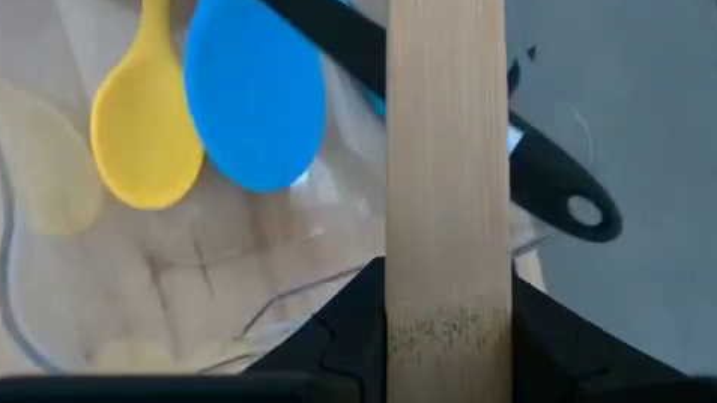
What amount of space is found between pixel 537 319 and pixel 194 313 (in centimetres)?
19.2

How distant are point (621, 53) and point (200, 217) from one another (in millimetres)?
1443

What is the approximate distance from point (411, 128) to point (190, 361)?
0.194 metres

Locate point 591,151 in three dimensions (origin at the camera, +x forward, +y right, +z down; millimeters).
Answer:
(1313, 645, -139)

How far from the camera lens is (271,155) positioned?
0.217 m

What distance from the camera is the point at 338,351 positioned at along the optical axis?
6.5cm

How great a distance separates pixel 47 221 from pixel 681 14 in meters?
1.704

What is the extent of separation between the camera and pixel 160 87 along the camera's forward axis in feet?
0.682

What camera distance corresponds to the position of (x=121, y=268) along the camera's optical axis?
0.728 ft

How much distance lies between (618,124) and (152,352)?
4.637 ft

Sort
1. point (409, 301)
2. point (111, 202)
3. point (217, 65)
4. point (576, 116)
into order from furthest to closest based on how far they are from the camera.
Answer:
point (576, 116)
point (111, 202)
point (217, 65)
point (409, 301)

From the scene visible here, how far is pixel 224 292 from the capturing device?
0.233 meters

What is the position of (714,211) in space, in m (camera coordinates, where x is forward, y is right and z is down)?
(1.424, 1.088, 0.030)

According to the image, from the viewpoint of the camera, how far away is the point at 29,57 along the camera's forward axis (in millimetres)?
211

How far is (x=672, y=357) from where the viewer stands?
1389mm

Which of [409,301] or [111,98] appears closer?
[409,301]

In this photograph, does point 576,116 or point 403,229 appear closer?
point 403,229

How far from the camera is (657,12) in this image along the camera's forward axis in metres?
1.367

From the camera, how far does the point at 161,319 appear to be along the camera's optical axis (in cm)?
22.7

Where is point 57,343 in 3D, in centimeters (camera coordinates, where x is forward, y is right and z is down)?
(21.7, -12.8, 6.1)

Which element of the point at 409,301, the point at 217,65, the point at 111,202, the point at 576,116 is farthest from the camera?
the point at 576,116

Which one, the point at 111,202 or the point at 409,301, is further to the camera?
the point at 111,202
